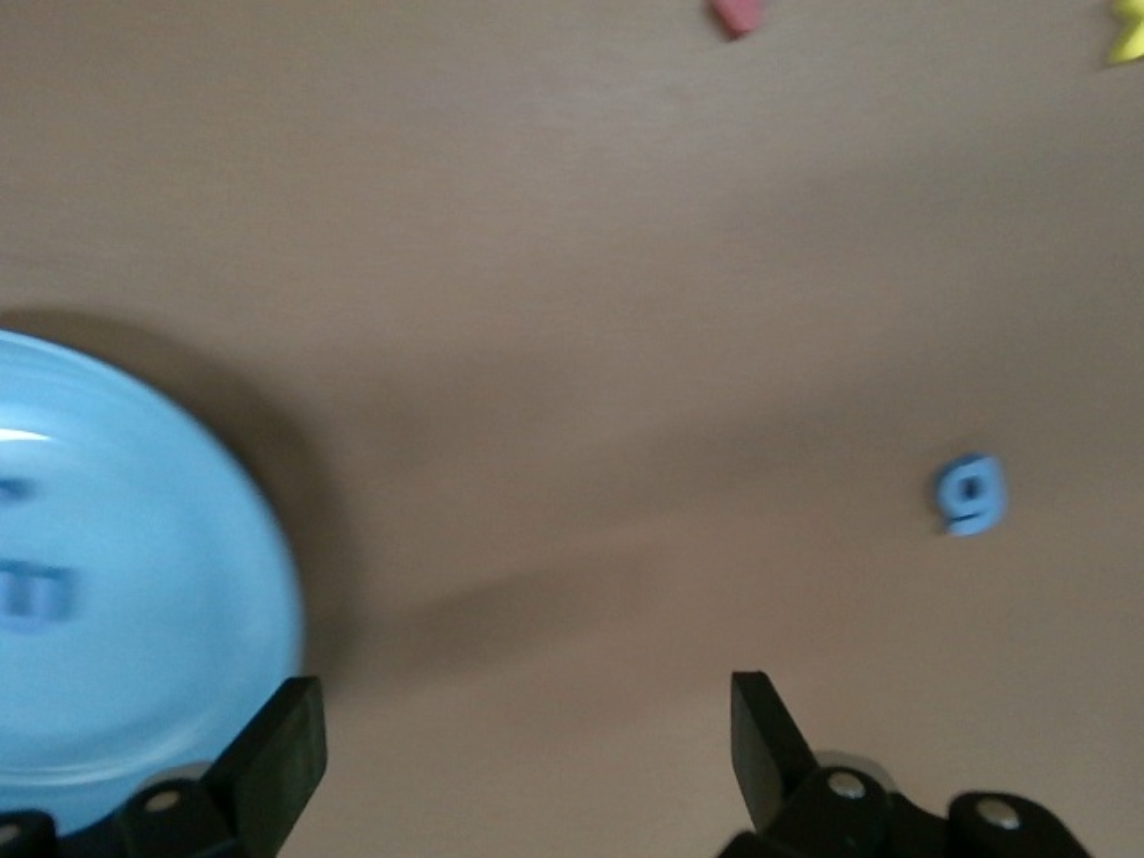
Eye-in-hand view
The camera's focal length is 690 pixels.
[request] Which side should I shove the blue letter from, right or left, so it slides out of the frame across the more distant side edge?
[reply] right
[request] From the viewpoint of someone looking out from the camera, is the blue letter on their right or left?
[reply] right
[request] To blur out the part of the blue plate @ [161, 592] for privacy, which half of the image can stay sharp, left or right?
[reply] right
